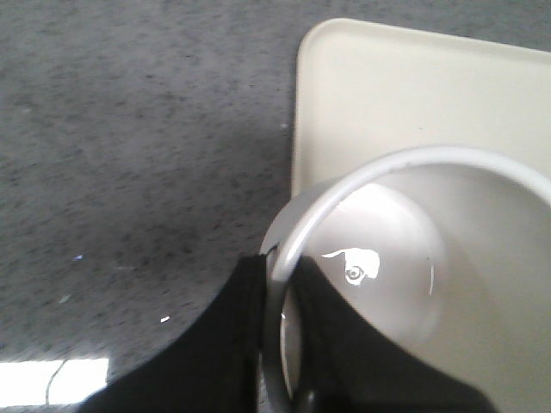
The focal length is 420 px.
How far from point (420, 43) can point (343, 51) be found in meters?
0.062

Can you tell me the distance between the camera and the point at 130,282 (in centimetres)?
24.4

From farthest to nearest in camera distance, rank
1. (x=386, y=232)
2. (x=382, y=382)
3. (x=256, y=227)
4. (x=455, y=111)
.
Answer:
(x=455, y=111)
(x=256, y=227)
(x=386, y=232)
(x=382, y=382)

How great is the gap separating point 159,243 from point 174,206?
2.3 cm

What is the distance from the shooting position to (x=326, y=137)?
0.291 meters

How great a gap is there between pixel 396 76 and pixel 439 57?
0.140 ft

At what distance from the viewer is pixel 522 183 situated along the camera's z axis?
0.394 ft

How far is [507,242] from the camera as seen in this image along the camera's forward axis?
0.508ft

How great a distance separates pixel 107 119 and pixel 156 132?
0.095ft

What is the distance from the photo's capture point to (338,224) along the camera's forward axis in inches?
7.10

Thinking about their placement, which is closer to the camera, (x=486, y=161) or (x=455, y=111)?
(x=486, y=161)

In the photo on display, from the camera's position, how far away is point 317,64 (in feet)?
0.976

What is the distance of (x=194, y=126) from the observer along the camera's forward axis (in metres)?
0.269

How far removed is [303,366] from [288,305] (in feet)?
0.121

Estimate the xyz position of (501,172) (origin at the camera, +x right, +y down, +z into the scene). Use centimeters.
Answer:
(6.2, -0.4, 11.8)

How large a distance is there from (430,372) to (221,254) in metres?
0.203

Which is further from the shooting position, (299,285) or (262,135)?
(262,135)

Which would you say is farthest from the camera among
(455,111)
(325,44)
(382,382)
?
(455,111)

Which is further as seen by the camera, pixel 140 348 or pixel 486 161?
pixel 140 348

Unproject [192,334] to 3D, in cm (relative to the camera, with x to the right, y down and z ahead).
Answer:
(-1.5, 2.7, 7.7)

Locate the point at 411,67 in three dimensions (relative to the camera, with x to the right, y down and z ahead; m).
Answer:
(0.102, -0.090, 0.319)

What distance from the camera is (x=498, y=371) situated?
155 millimetres

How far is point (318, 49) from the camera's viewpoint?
0.978 ft
